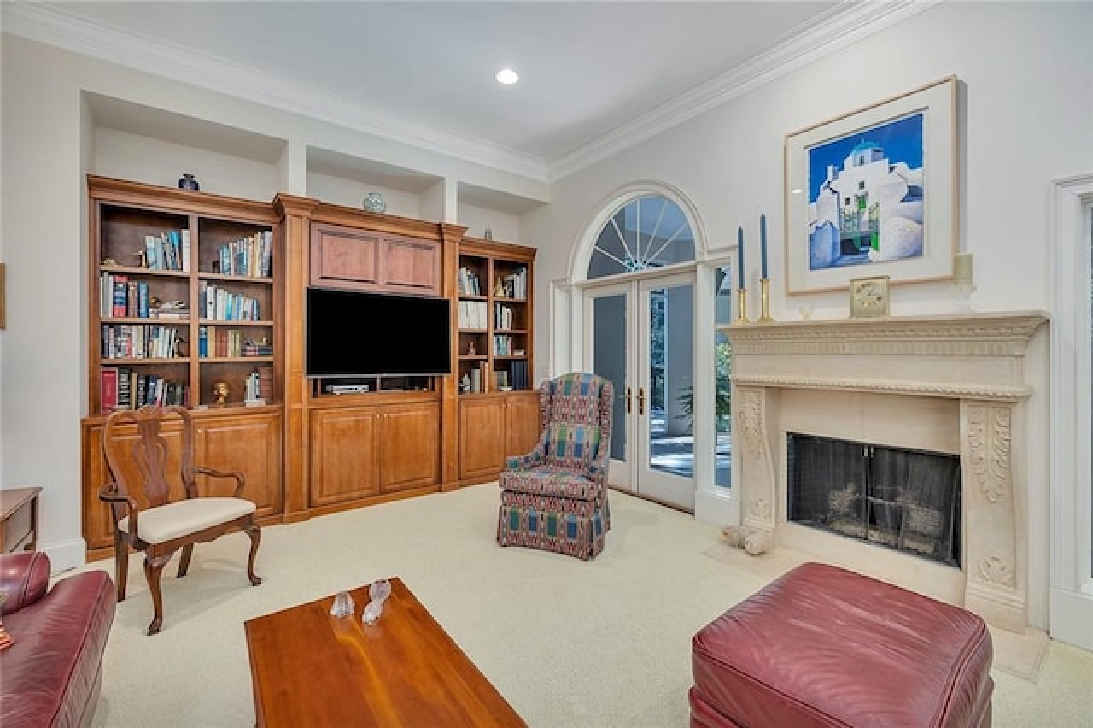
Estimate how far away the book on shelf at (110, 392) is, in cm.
339.3
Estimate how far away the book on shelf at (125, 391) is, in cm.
348.4
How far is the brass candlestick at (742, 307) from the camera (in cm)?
344.4
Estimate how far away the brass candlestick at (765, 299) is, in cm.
335.9
